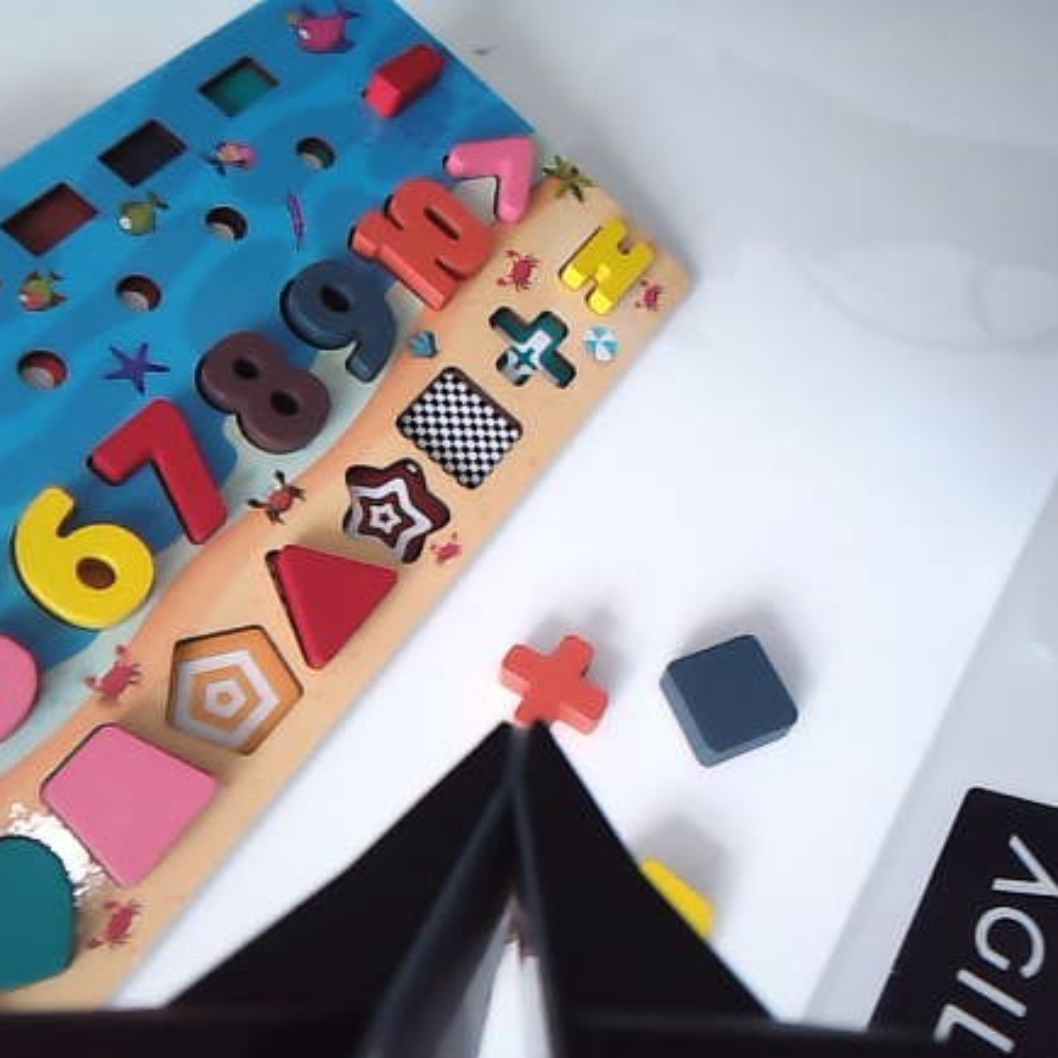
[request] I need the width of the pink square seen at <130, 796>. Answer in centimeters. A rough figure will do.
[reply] 4 centimeters.
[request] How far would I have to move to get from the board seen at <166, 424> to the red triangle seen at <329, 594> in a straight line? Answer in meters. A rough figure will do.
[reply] 0.08 meters.
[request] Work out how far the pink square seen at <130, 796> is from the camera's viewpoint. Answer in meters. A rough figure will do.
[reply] 0.33 meters.
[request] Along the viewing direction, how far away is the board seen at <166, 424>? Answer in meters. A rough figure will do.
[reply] 0.37 meters.
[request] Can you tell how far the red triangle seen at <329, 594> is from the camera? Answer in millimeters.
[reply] 376 millimeters.
